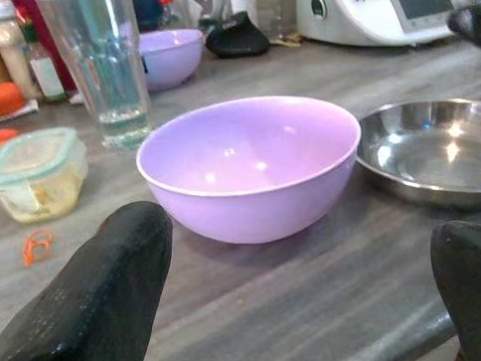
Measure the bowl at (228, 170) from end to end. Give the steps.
Real size ≈ 12.2 cm
Edges: (139, 170), (350, 170)
Size in pixels = 350 − 139 = 211 px
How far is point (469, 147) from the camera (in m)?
0.328
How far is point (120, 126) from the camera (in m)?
0.413
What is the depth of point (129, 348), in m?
0.074
